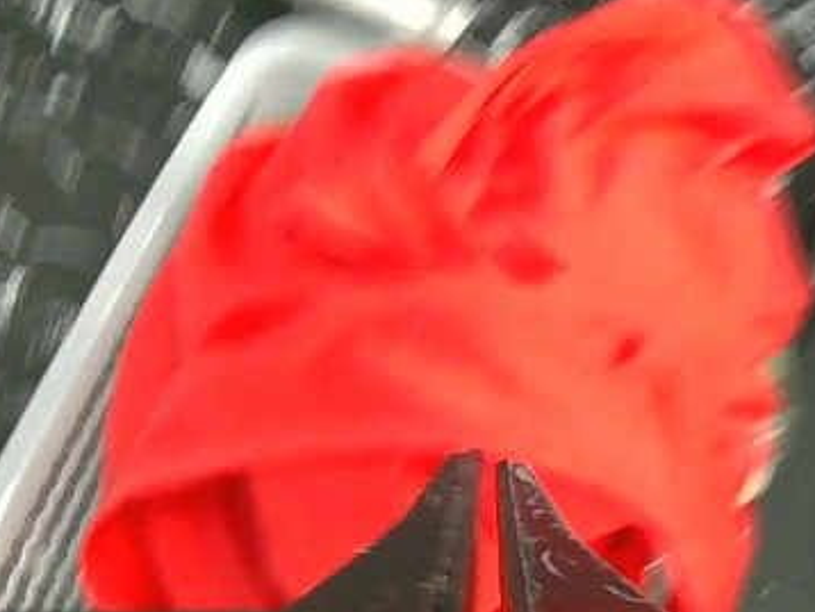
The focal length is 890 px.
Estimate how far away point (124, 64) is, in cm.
53.8
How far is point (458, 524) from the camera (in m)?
0.12
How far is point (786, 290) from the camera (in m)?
0.34
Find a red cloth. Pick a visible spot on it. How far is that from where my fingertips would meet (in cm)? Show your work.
Where the fingertips would meet: pixel (490, 480), depth ~ 14.9 cm
Red cloth: pixel (531, 260), depth ~ 25.8 cm
Ahead = object depth - fingertip depth = 25.8 - 14.9 = 10.9 cm
Right of the fingertips ~ 1.1 cm
Down from the fingertips ~ -5.0 cm
Distance = sqrt(ahead**2 + right**2 + down**2) = sqrt(10.9**2 + 1.1**2 + (-5.0)**2) = 12.0 cm
